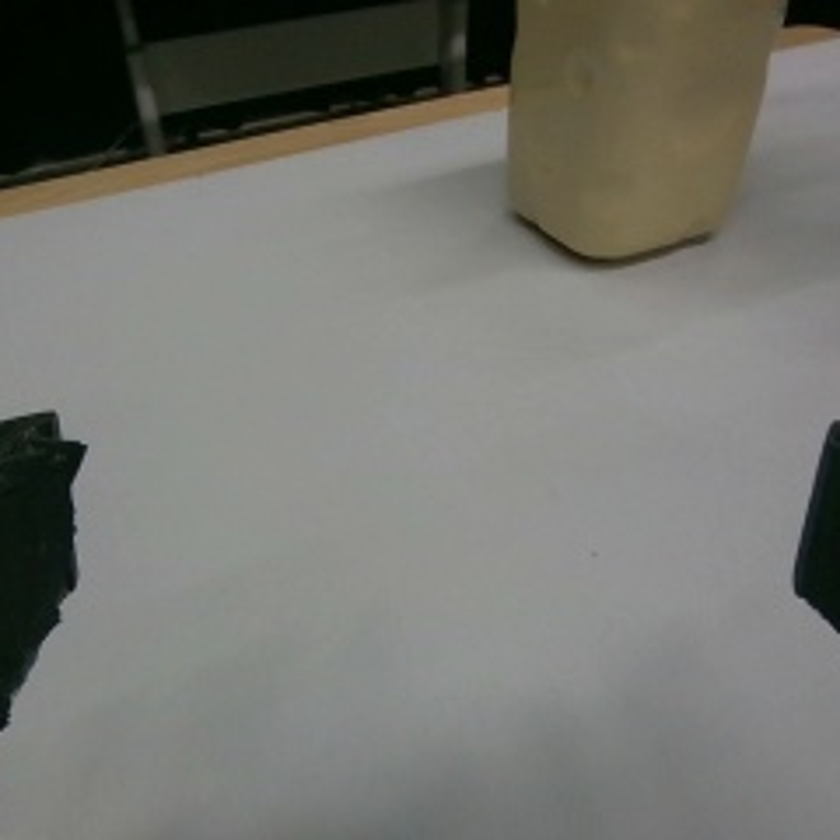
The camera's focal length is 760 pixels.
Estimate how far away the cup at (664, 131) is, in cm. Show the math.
Actual size ≈ 9.9 cm
Opposite edges: (509, 131), (750, 131)
Apparent size = 750 − 509 = 241 px
Depth = focal length × actual size / apparent size = 760 × 9.9 / 241 = 31.2 cm
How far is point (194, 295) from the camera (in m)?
0.33
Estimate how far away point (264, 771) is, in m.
0.17
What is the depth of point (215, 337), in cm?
30.6
